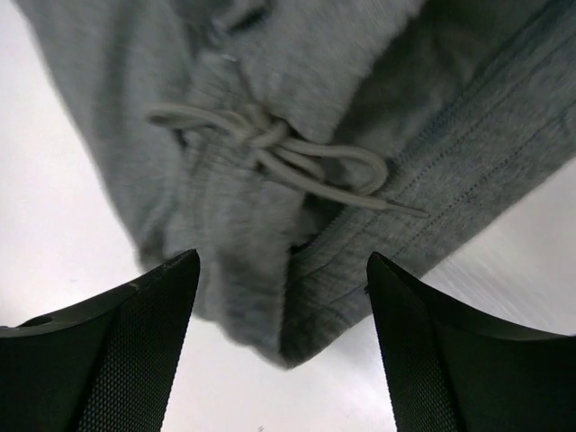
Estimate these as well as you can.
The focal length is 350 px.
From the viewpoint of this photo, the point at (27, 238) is twenty-eight centimetres away.
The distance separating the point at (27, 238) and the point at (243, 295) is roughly twenty-two centimetres.
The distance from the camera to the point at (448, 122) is sixteen centimetres.
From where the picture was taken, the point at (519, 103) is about fifteen centimetres away.
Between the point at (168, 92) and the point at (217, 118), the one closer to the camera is the point at (217, 118).
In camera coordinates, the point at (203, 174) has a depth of eighteen centimetres.
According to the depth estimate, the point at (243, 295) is eighteen centimetres from the camera.
